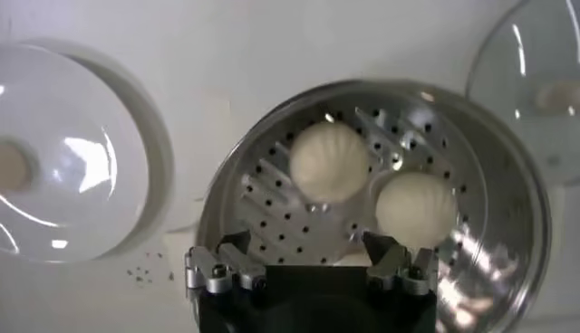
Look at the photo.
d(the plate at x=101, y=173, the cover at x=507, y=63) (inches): 24.3
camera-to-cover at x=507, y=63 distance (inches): 16.3
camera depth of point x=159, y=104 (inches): 16.8
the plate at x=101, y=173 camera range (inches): 17.7
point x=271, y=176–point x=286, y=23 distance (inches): 8.9
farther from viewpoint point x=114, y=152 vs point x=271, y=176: point x=114, y=152
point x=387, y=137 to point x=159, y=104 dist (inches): 12.6
